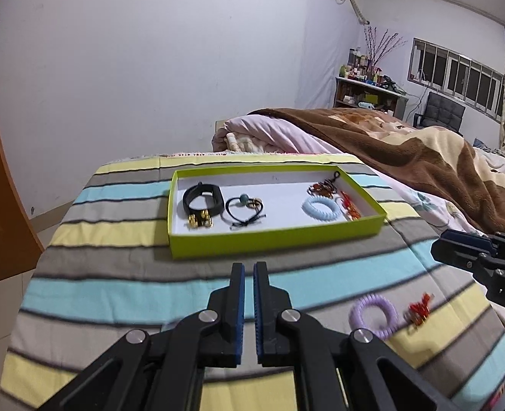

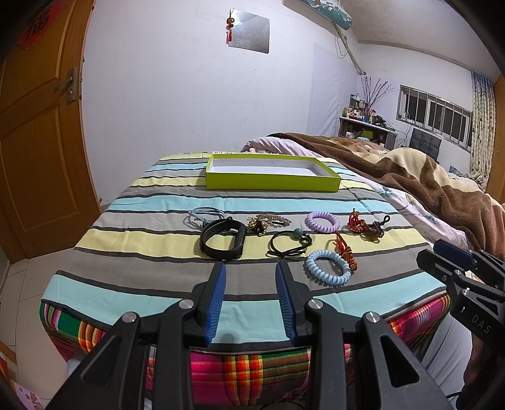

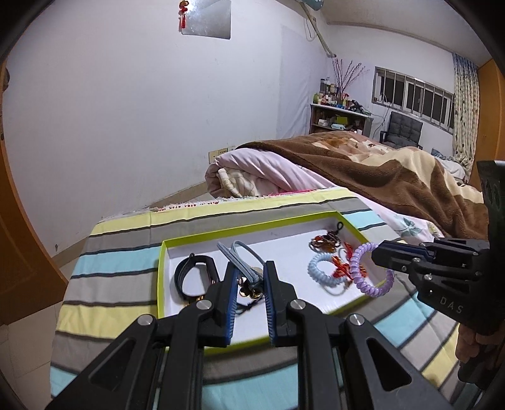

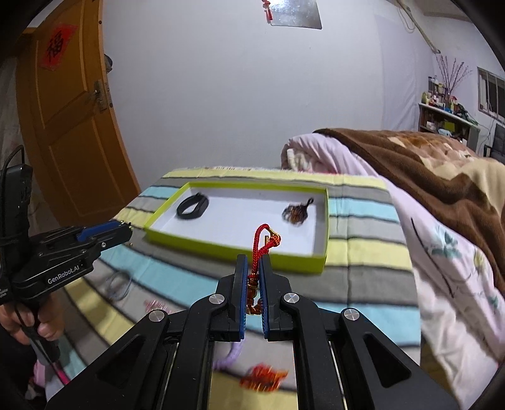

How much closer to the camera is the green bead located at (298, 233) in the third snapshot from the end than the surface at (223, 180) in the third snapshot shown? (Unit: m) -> 0.392
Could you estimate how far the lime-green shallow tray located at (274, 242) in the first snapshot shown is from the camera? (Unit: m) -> 0.254
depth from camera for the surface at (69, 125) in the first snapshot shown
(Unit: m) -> 0.837
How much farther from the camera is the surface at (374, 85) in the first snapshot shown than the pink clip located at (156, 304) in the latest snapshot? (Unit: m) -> 1.776
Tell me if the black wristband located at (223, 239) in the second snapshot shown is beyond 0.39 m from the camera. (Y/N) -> N.
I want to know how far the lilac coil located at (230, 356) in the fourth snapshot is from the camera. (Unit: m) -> 0.147
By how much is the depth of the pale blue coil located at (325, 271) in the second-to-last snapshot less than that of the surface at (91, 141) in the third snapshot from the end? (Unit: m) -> 0.641
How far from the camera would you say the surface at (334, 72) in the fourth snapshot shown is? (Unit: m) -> 1.071
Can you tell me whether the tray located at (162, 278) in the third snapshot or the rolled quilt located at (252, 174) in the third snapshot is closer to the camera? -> tray
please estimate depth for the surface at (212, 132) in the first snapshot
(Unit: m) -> 1.468
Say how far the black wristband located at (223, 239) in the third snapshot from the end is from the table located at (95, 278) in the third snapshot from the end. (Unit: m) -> 0.172
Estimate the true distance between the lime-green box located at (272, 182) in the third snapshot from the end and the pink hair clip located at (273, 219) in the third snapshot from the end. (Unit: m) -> 0.103
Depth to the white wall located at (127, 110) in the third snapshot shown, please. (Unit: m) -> 0.789
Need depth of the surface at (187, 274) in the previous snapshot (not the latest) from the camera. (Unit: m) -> 0.235
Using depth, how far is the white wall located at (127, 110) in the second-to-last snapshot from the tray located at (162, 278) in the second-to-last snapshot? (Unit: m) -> 1.049
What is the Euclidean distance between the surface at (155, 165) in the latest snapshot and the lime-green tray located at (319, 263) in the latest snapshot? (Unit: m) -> 1.385
